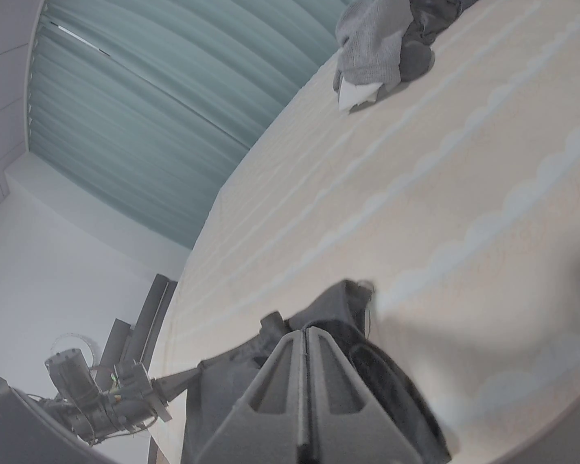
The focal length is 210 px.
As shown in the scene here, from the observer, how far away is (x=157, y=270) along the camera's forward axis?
7.096 feet

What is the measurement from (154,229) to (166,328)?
1976mm

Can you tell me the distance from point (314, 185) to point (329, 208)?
0.224 feet

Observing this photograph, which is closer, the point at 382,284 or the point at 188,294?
the point at 382,284

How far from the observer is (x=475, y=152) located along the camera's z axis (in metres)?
0.110

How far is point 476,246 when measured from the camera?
92 millimetres

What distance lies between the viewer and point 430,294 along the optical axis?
0.104 metres

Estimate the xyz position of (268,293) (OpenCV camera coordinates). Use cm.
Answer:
(-2.6, 7.4, 24.9)

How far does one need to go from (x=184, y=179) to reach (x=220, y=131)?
61.7 centimetres

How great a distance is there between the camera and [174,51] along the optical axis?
3.407 feet

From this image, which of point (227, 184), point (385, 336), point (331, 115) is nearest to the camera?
point (385, 336)

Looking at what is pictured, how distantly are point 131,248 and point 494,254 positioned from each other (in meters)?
2.739

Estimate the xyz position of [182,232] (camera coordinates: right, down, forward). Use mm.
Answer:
(-1247, 9, 2319)

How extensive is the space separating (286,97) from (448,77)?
1.379 metres

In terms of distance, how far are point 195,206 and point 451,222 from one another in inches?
87.25

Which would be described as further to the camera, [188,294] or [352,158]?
[188,294]

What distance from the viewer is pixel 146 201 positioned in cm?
199.8

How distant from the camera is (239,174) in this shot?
3.485 feet

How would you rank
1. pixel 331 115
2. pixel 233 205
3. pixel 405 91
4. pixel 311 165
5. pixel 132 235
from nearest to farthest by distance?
pixel 405 91 → pixel 311 165 → pixel 331 115 → pixel 233 205 → pixel 132 235

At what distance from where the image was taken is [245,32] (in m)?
0.987

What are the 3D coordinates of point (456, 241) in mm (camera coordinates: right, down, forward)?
(98, 7, 103)

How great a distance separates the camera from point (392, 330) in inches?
4.46

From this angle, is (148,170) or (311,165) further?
(148,170)
